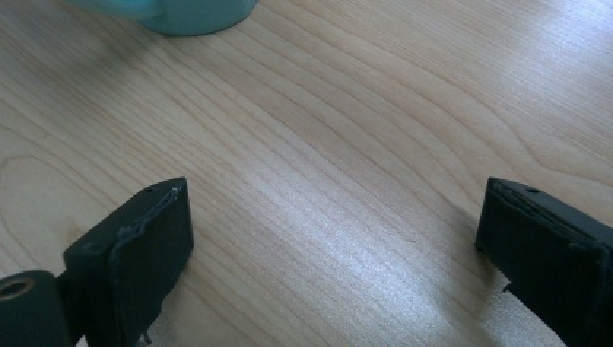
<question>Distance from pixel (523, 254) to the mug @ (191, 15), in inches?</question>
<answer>5.7</answer>
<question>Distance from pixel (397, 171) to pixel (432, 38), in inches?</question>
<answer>2.8</answer>
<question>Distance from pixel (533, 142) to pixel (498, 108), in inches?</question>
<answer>0.7</answer>
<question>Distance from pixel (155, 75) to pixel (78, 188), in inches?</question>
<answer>2.2</answer>
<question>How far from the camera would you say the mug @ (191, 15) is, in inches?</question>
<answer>5.3</answer>
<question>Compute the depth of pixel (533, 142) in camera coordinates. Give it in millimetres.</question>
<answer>116</answer>
